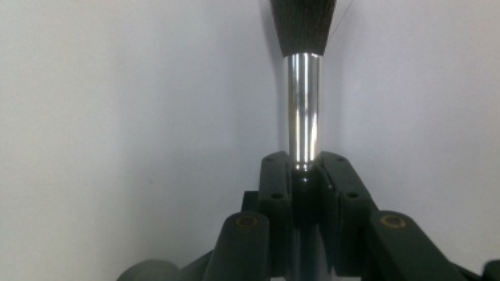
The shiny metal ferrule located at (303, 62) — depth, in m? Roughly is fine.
0.08 meters
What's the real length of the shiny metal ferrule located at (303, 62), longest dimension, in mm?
34 millimeters
